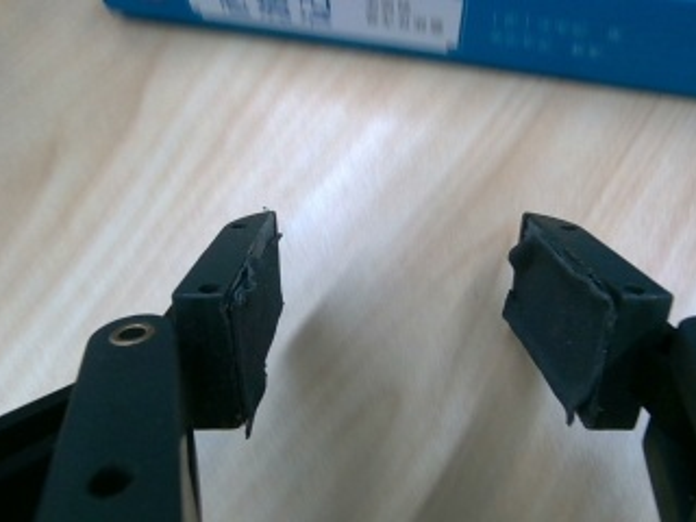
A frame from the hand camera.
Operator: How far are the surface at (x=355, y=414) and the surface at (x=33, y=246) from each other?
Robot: 101 millimetres
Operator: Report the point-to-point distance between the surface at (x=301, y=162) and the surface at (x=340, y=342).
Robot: 53 millimetres
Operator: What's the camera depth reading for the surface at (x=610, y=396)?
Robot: 73 millimetres
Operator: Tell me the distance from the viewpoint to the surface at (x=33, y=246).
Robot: 134 millimetres
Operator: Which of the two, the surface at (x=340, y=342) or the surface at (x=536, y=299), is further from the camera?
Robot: The surface at (x=340, y=342)
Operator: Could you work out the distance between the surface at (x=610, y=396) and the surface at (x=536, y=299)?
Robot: 22 millimetres
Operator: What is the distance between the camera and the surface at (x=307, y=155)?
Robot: 134 millimetres
